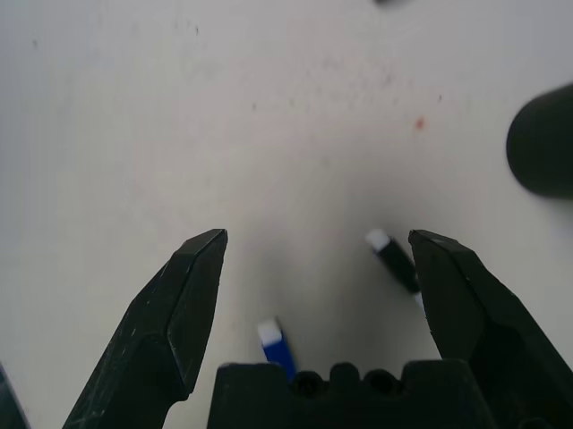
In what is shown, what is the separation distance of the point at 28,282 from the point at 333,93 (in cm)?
18.6

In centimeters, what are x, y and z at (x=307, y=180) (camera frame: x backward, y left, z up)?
(-18.7, -1.2, 1.7)

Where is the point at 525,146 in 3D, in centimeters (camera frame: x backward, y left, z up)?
(-17.5, -12.1, 3.3)

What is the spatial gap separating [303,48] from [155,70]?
76 millimetres

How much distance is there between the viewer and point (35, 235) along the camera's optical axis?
0.17 m

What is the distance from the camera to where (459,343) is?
0.09 meters

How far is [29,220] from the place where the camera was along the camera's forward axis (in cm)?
17.5

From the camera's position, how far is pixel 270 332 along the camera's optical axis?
191 millimetres

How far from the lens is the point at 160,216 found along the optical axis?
0.18 meters

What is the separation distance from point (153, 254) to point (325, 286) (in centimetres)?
9.3

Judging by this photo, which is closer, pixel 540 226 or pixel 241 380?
pixel 241 380

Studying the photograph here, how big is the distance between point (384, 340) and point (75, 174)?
18.8 centimetres

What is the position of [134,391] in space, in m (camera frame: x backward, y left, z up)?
(-0.072, 0.031, -0.038)

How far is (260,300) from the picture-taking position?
0.19 m

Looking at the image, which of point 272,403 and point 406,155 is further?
point 406,155

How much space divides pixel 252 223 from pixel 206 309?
0.265ft

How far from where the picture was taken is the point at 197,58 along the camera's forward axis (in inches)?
6.94

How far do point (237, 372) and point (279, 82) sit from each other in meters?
0.15

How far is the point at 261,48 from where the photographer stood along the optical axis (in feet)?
0.59

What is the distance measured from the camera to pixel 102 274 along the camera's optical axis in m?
0.18
